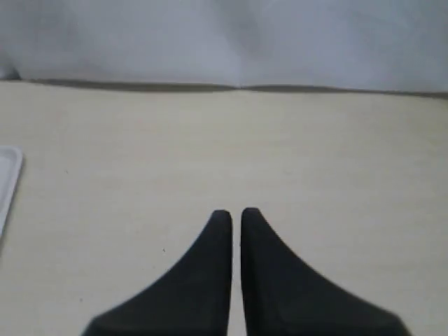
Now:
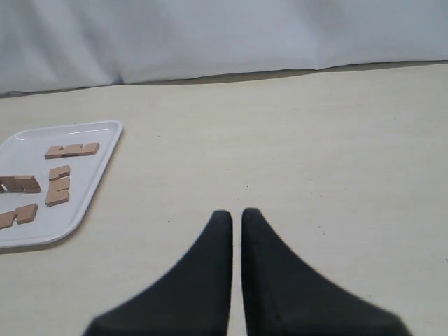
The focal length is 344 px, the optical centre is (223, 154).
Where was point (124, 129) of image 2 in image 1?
[24, 158]
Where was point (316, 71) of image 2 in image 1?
[236, 88]
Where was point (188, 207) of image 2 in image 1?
[99, 275]
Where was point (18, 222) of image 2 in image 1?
out of view
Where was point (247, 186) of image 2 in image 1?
[161, 246]
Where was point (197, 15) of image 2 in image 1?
[109, 20]
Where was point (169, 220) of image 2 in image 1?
[78, 294]
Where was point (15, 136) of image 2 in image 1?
out of view
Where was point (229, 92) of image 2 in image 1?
[146, 108]
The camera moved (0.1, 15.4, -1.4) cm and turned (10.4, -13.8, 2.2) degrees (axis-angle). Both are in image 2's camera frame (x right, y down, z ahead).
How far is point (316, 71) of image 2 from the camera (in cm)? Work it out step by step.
Same point in image 1: (236, 88)
Lens distortion: small
Without the rotation = (236, 88) rotated by (-10.4, 13.8, -2.2) degrees = (319, 148)
Parallax in y = 148 - 71 = 77 px
Pixels from centre = 148 - 154 = -6 px
Depth = (focal length × move down - pixels from centre × move ahead) / parallax = (344 × 15.4 - (-6) × (-1.4)) / 77 = (5297.6 - 8.4) / 77 = 5289.2 / 77 = 68.7 cm
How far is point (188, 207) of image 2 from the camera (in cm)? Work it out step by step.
Same point in image 1: (99, 275)
Lens distortion: small
Without the rotation = (99, 275) rotated by (-10.4, 13.8, -2.2) degrees = (186, 345)
Parallax in y = 345 - 207 = 138 px
Pixels from centre = 345 - 154 = 191 px
Depth = (focal length × move down - pixels from centre × move ahead) / parallax = (344 × 15.4 - 191 × (-1.4)) / 138 = (5297.6 - (-267.4)) / 138 = 5565 / 138 = 40.3 cm
